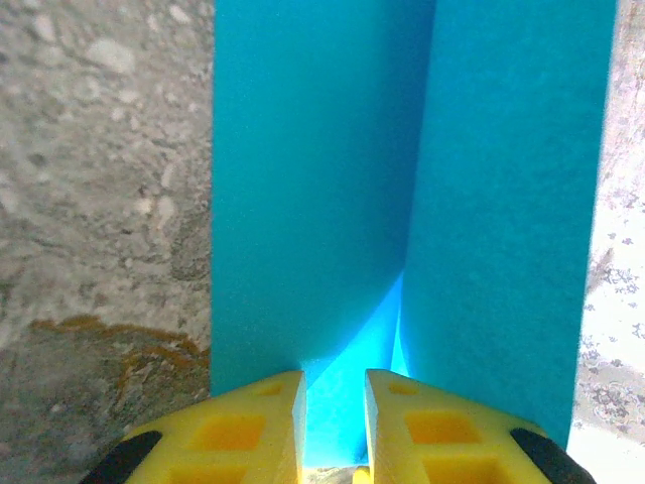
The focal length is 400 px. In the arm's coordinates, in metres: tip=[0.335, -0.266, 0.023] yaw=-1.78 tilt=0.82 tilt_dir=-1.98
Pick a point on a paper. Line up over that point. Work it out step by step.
Paper: pixel (313, 202)
Spot straight below the gripper: (324, 384)
Error right in the image ≈ 0.001 m
Error up in the image ≈ 0.048 m
Image right, in the arm's axes = (cos(yaw), sin(yaw)) = (cos(-1.78), sin(-1.78)) = (-0.208, -0.978)
Image up, in the arm's axes = (-sin(yaw), cos(yaw)) = (0.978, -0.208)
Move = error right * image right + error up * image up = 0.001 * (-0.208, -0.978) + 0.048 * (0.978, -0.208) = (0.047, -0.011) m
Goal = tip + move = (0.335, -0.266) + (0.047, -0.011) = (0.382, -0.277) m
Distance to move = sqrt(0.047^2 + (-0.011)^2) = 0.048 m
Lined up already (within 0.02 m)? 0.048 >= 0.02, so no
